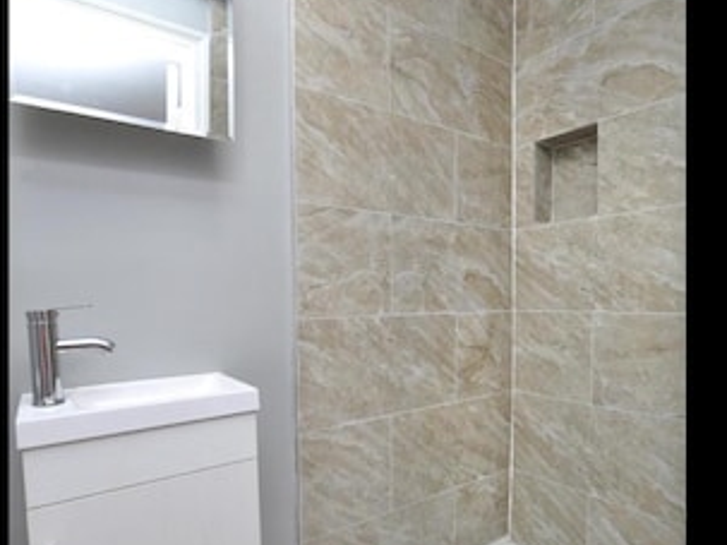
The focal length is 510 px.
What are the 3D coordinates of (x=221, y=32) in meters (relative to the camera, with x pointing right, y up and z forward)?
(-0.32, 0.53, 1.19)

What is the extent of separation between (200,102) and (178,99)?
0.04 m

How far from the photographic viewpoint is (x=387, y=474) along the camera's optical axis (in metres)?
1.41

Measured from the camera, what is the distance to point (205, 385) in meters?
1.10

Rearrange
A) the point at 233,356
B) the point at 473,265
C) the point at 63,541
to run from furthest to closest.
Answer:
the point at 473,265 > the point at 233,356 > the point at 63,541

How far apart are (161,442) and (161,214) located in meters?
0.49

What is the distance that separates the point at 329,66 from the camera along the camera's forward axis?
1.37 metres

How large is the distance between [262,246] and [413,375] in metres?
0.58

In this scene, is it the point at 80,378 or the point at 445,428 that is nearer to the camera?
the point at 80,378

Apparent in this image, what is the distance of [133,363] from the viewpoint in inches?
41.8

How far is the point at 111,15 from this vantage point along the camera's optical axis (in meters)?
1.06

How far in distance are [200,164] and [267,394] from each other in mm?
562

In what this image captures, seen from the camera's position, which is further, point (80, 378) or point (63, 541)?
point (80, 378)

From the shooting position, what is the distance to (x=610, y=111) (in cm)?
155

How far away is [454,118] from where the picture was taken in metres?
1.65

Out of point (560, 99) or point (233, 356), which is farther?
point (560, 99)

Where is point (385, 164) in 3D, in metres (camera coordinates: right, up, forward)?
(0.06, 0.29, 1.46)

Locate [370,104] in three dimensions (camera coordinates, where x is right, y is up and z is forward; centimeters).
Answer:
(2, 45, 145)

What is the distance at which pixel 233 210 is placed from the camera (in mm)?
1219

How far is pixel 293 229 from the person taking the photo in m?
1.30

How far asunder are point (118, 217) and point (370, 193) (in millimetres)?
648

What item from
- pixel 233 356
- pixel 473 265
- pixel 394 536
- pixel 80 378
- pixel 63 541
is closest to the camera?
pixel 63 541

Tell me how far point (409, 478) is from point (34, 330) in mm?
1047
